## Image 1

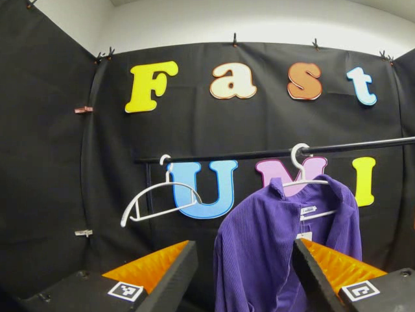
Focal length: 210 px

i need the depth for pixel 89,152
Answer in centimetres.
103
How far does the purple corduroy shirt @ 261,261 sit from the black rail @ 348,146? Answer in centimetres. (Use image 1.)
35
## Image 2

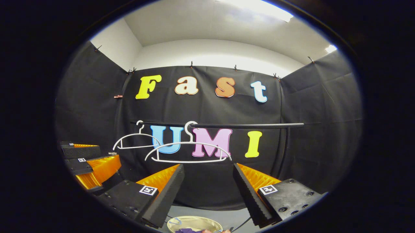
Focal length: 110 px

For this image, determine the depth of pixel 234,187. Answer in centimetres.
85
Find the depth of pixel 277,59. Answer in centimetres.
135
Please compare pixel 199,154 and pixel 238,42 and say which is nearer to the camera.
pixel 199,154
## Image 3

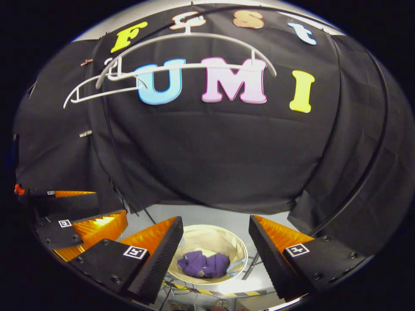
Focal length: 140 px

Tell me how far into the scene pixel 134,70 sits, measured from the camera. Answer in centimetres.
61
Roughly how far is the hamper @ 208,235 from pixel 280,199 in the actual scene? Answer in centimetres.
78
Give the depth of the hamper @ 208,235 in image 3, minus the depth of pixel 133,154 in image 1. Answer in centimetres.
-45
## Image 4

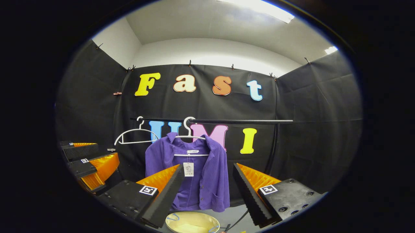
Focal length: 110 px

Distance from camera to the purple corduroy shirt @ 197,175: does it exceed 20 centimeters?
yes
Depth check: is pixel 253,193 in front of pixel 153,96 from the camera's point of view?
yes
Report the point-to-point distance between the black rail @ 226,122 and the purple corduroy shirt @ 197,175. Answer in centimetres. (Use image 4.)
34
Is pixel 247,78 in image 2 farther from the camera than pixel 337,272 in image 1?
yes
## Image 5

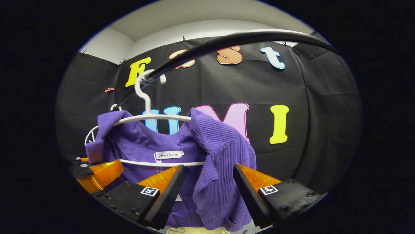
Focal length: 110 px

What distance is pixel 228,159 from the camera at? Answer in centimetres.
15
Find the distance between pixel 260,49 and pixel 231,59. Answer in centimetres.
33
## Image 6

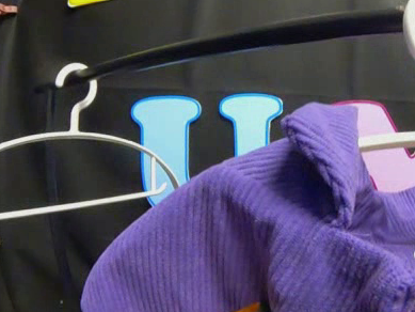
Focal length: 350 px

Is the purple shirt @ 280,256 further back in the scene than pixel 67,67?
no
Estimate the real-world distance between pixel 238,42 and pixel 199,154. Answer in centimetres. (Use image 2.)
212
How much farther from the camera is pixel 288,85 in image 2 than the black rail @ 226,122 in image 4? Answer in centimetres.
56
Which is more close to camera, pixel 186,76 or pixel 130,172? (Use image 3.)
pixel 186,76
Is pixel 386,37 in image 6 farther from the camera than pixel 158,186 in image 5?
yes
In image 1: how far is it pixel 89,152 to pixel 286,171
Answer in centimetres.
104
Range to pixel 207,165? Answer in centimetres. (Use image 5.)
14
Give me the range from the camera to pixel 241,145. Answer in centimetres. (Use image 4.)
97
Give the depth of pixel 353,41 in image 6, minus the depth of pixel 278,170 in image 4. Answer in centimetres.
-23
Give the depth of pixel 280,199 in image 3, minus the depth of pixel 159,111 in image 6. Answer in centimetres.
30
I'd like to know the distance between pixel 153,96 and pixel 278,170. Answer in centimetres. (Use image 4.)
165
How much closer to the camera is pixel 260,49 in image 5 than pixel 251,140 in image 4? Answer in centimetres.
38
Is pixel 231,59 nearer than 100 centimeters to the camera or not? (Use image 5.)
yes
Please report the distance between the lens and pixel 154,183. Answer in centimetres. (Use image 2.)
8
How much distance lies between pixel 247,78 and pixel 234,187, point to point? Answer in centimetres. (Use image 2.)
137
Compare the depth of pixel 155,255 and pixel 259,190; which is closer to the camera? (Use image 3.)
pixel 155,255
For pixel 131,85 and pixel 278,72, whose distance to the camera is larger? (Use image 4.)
pixel 278,72
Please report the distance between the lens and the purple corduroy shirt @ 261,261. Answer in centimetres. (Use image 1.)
39
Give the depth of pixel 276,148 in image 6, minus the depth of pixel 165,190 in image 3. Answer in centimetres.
-94
